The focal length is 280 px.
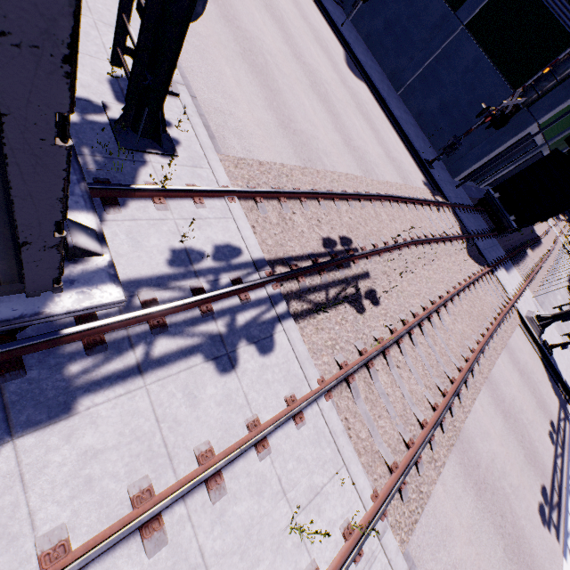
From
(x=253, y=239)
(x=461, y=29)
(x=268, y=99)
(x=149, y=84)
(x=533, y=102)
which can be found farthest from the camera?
(x=461, y=29)

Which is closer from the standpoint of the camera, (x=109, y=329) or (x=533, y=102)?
(x=109, y=329)

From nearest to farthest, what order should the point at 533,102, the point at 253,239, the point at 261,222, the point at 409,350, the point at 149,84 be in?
the point at 149,84
the point at 253,239
the point at 261,222
the point at 409,350
the point at 533,102

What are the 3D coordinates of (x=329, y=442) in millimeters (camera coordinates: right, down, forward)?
(773, 2702, 4898)

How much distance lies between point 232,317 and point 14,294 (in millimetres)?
2992

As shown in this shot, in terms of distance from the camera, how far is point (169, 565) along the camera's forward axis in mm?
3066

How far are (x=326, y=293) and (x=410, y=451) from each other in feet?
12.2

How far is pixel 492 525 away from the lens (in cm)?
688

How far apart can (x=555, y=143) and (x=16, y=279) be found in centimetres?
3510

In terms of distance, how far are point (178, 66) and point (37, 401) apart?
8.12m

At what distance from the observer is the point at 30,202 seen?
1385 mm

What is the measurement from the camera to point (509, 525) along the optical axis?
7.25m

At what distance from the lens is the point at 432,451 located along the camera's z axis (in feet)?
21.3

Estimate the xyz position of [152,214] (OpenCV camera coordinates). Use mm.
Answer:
(-2228, -1193, 4801)

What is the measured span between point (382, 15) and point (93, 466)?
30.5m

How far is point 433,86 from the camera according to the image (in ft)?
65.9

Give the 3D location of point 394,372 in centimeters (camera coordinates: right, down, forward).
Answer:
(266, 212, 690)

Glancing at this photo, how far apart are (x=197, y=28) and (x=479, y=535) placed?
15.6 meters

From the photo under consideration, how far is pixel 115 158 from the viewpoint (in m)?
4.85

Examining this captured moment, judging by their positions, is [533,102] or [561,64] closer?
[561,64]

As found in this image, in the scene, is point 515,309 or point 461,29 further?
point 461,29

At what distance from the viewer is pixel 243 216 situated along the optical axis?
602cm

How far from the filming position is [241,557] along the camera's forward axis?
346cm
